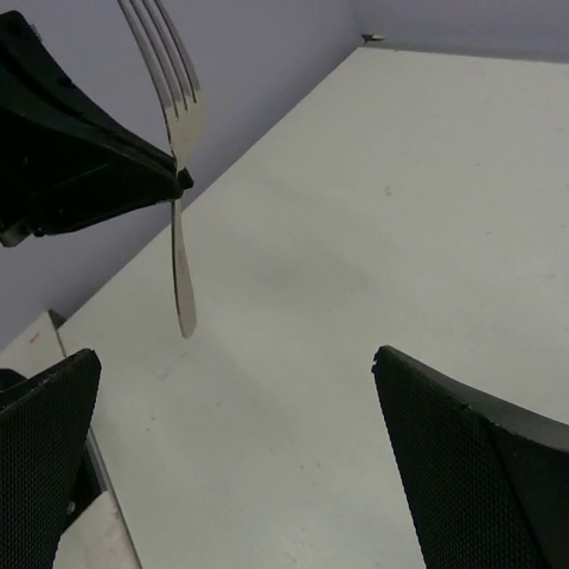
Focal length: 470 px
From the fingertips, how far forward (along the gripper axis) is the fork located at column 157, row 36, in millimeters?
98 mm
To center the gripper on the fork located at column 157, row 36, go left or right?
left
